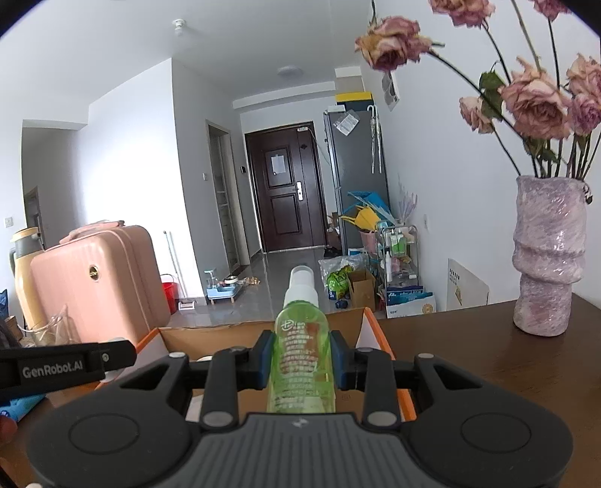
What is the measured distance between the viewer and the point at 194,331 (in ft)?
1.30

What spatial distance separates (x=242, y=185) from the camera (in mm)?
4093

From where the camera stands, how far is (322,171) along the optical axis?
14.271 feet

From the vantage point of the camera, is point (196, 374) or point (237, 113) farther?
point (237, 113)

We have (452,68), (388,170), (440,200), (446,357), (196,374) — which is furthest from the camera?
(388,170)

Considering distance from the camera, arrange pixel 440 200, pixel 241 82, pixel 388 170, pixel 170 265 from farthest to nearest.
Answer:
pixel 241 82 > pixel 170 265 > pixel 388 170 > pixel 440 200

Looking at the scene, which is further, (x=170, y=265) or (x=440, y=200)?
(x=170, y=265)

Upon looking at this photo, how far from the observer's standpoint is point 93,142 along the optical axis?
94.31 inches

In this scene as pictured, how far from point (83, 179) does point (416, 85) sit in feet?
11.79

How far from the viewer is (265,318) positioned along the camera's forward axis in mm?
2406

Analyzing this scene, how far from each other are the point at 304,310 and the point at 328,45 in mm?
3433

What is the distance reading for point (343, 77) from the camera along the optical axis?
2.94 meters

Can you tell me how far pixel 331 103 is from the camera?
392.0 cm

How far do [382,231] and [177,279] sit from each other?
2.08 m

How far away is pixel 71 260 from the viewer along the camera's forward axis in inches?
14.52

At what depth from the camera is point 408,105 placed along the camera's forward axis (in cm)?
146.2

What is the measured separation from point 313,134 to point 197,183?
7.502ft

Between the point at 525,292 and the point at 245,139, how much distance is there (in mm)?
4769

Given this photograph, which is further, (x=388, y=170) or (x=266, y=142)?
(x=266, y=142)

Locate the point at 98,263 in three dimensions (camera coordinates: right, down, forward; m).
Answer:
(-0.330, -0.013, 0.367)

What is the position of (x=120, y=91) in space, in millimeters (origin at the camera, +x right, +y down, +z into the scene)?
(-2069, -2060, 2184)

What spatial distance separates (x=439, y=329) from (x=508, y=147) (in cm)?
64.8

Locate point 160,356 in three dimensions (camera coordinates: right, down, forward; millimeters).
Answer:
(-220, 133, 385)
